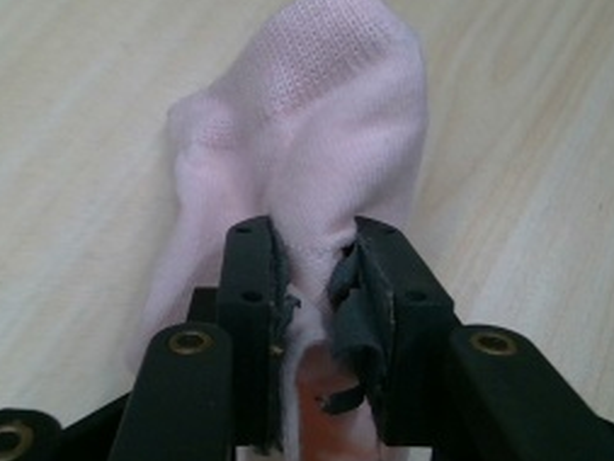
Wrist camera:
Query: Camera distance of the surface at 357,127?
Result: 100 mm
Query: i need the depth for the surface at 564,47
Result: 169 mm
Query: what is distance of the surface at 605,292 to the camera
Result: 141 mm
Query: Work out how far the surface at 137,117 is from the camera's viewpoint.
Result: 144 mm
